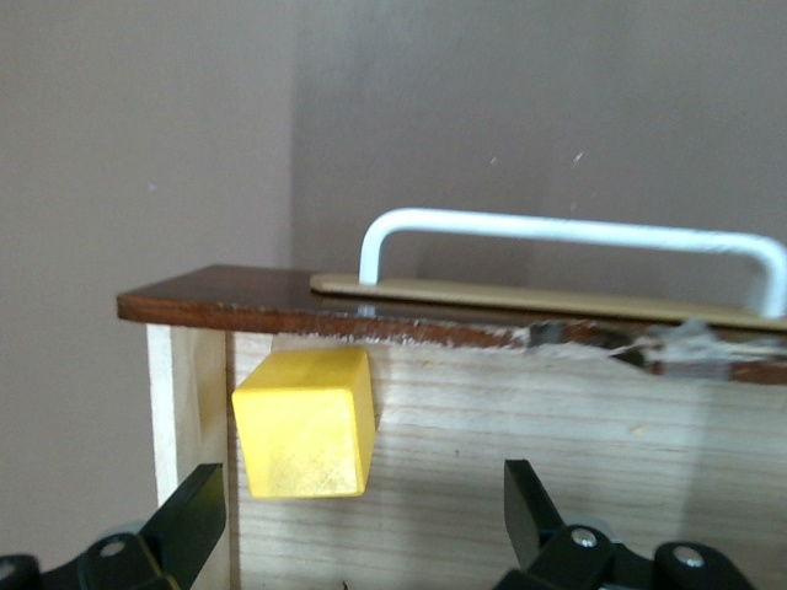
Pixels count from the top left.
1. If the gripper had to move its fingertip point to the white U-shaped handle, what x, y, z displacement in cm along the camera axes (x forward, y right, z down) would that be?
(2.6, 16.0, -5.8)
